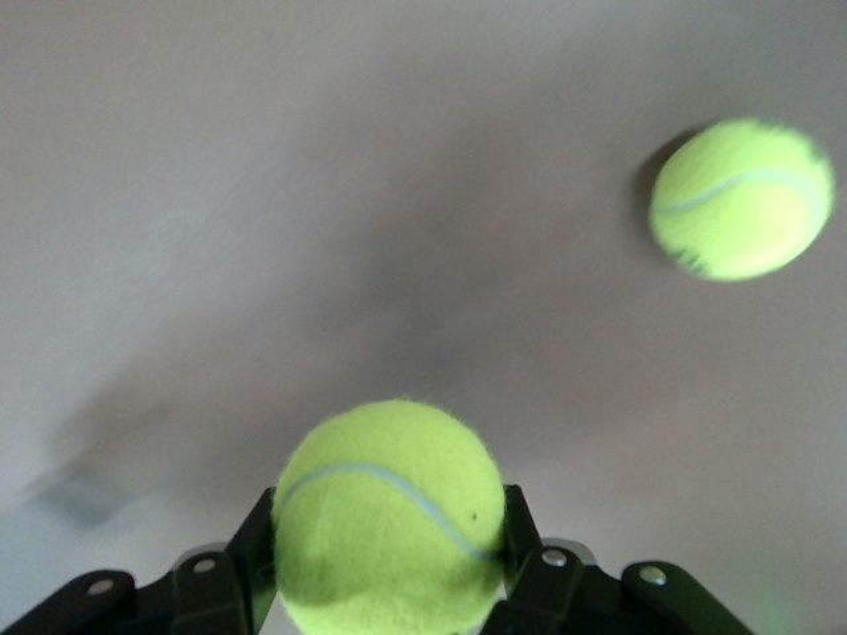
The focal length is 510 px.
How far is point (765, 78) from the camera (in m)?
0.23
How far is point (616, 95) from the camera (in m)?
0.24
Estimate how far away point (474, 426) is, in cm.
36.2
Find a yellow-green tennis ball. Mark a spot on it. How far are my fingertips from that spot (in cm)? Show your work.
Where the fingertips would meet: pixel (393, 506), depth ≈ 16.4 cm
Yellow-green tennis ball: pixel (389, 499), depth ≈ 12.2 cm
Forward = object depth - fingertip depth = 12.2 - 16.4 = -4.2 cm
Right of the fingertips ≈ 0.2 cm
Down from the fingertips ≈ -1.7 cm
Straight-line distance = sqrt(forward^2 + right^2 + down^2) = sqrt((-4.2)^2 + 0.2^2 + (-1.7)^2) = 4.5 cm
